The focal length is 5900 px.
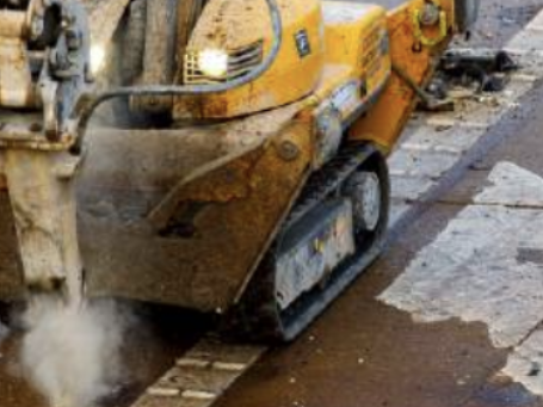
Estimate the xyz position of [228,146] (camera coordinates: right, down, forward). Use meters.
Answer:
(-0.12, -0.16, 16.55)

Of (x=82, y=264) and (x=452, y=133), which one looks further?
(x=452, y=133)

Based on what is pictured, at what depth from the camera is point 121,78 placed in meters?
17.2

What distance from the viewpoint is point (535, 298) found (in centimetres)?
1804

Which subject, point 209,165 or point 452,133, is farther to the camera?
point 452,133

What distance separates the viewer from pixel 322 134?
16702 mm

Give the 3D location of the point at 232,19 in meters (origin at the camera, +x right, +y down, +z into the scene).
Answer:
(-0.11, -0.53, 16.90)

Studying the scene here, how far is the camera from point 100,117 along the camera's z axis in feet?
55.8

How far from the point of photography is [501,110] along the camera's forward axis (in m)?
20.5

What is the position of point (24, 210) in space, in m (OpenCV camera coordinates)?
(-0.65, 0.02, 15.49)

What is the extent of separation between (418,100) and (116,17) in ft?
9.09

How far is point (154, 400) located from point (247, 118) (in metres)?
0.91

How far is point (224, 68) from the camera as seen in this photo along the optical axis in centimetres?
1677

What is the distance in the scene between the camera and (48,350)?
17541 mm

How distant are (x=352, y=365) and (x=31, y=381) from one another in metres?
0.95

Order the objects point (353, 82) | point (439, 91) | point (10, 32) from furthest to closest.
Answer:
1. point (439, 91)
2. point (353, 82)
3. point (10, 32)

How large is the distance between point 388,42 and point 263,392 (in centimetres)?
157

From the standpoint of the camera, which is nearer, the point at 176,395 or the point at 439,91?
the point at 176,395

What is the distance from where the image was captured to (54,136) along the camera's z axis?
1502 cm

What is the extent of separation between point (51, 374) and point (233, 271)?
89 centimetres

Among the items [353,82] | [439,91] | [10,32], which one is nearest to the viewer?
[10,32]

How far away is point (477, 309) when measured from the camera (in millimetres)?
17954

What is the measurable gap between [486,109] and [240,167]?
411 centimetres
